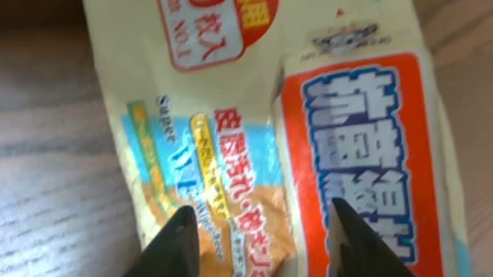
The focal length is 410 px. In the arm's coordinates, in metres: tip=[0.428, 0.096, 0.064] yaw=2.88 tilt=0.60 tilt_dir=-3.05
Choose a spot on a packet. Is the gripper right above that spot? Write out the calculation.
Packet: at (275, 106)
Going straight down, the gripper lands at: (193, 184)
Error right in the image ≈ 0.023 m
Error up in the image ≈ 0.023 m
Image right, in the arm's axes = (cos(yaw), sin(yaw)) = (cos(2.88), sin(2.88)) = (-0.966, 0.259)
Image up, in the arm's axes = (-sin(yaw), cos(yaw)) = (-0.259, -0.966)
Move = error right × image right + error up × image up = 0.023 × (-0.966, 0.259) + 0.023 × (-0.259, -0.966) = (-0.028, -0.016) m
Goal = tip + move = (0.428, 0.096) + (-0.028, -0.016) = (0.400, 0.080) m
Distance to move = √((-0.028)² + (-0.016)²) = 0.032 m
Lined up (within 0.02 m)? 0.032 ≥ 0.02, so no
